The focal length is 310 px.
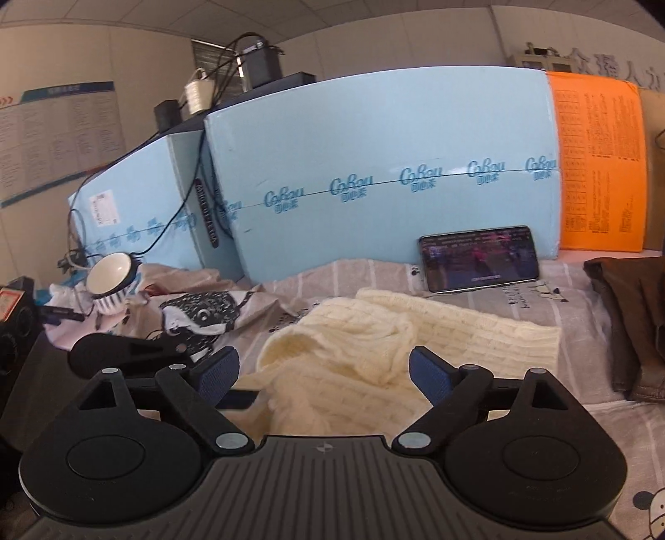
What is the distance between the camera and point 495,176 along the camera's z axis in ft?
1.119

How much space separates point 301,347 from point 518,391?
19.5 centimetres

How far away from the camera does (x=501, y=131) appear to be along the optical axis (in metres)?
0.316

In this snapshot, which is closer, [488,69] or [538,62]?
[488,69]

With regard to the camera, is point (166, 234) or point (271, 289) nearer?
point (271, 289)

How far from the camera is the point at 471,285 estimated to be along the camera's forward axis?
356 millimetres

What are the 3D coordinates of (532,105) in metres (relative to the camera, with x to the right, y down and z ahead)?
(0.276, -0.226, 0.291)

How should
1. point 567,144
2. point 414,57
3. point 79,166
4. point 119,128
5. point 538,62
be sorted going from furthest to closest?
point 414,57 > point 538,62 > point 119,128 > point 79,166 > point 567,144

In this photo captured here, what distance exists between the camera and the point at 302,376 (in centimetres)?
22.2

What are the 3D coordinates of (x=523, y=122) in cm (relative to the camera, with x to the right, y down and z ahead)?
(26.1, -20.2, 30.4)

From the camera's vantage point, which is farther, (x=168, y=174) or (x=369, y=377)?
(x=168, y=174)

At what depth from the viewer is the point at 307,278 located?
41.6 centimetres

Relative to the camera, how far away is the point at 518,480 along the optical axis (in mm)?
40

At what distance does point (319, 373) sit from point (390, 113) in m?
0.303

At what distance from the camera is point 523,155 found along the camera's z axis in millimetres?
322

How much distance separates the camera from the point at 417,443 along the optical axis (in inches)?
2.17

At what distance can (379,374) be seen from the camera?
0.216 metres

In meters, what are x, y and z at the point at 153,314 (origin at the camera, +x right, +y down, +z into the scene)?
(-0.224, 0.049, 0.367)

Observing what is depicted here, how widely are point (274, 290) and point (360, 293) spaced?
14.9 centimetres

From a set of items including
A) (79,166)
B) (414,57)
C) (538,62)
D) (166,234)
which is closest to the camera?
(166,234)

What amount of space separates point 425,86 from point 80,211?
0.786m

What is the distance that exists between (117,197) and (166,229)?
0.532ft

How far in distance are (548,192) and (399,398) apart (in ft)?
1.164
